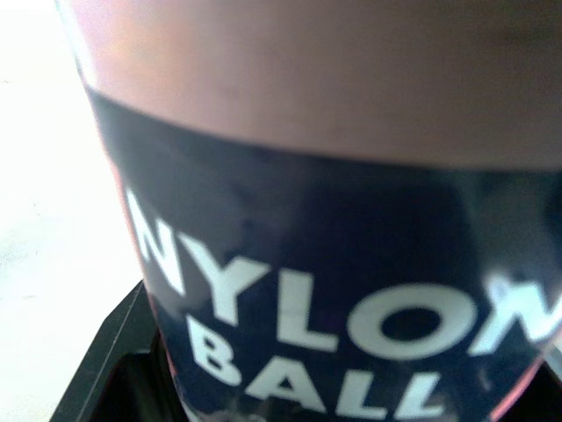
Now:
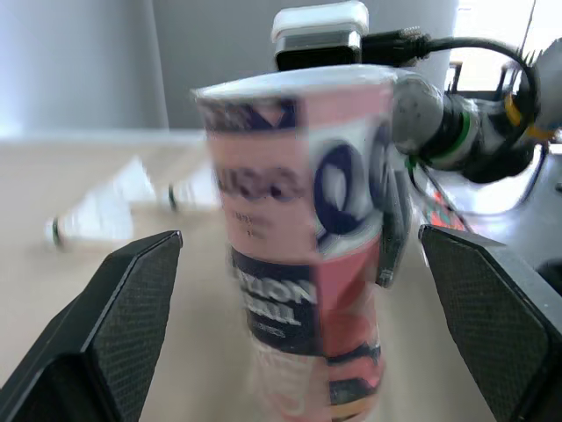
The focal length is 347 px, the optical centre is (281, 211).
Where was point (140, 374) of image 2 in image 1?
on the gripper
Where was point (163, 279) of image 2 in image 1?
on the gripper
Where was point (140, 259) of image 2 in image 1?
on the gripper
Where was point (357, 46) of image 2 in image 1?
out of view
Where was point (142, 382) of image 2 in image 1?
on the gripper
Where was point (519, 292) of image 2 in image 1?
on the gripper
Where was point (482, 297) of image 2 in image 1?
on the gripper
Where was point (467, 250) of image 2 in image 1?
on the gripper
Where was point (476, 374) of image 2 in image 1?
on the gripper
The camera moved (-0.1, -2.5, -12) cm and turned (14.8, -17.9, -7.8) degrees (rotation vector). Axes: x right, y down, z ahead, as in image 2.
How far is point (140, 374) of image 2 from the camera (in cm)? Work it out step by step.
Same point in image 1: it moves with the camera, so can't triangulate
Estimated depth ≈ 7.0 cm
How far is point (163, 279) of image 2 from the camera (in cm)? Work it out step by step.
Same point in image 1: it moves with the camera, so can't triangulate
Estimated depth ≈ 8.8 cm
